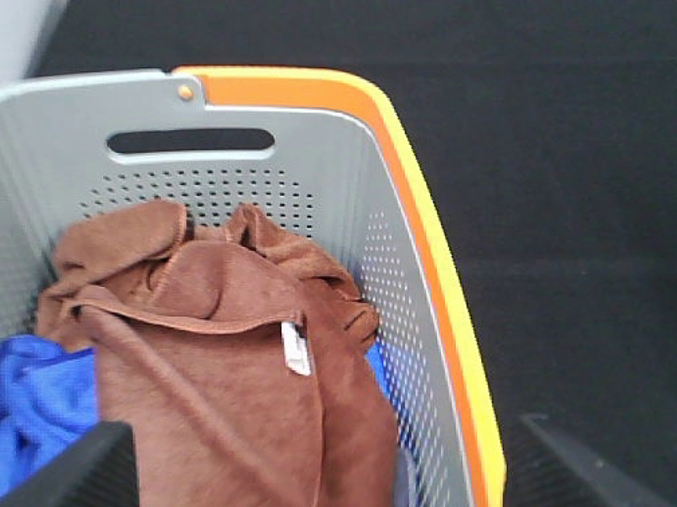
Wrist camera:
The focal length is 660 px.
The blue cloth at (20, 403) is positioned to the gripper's left.
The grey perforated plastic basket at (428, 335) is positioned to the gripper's right.
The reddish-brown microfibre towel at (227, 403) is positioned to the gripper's left.
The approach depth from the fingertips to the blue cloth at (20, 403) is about 24 centimeters.
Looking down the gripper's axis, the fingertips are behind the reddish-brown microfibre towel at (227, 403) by 24 centimeters.
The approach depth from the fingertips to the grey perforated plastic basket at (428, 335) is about 20 centimeters.
